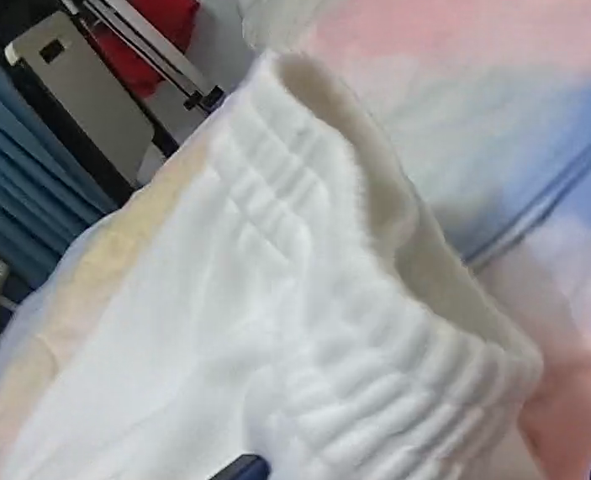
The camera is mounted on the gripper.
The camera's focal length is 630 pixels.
Distance of point [474, 240] from the lens? Approx. 0.268 metres
Point [474, 240] and point [18, 159]: distance? Approx. 1.811 metres
Depth of point [86, 139] from the viewer? Approx. 1.061 metres
What's the distance from my viewpoint to point [561, 87]? Approx. 0.296 metres
need distance point [142, 16] to point [576, 20] Approx. 1.312 metres
Could you estimate how far point [20, 218] is from the camera? Approx. 1.868 metres
Point [561, 87] to point [86, 139], how far? Approx. 0.922 metres
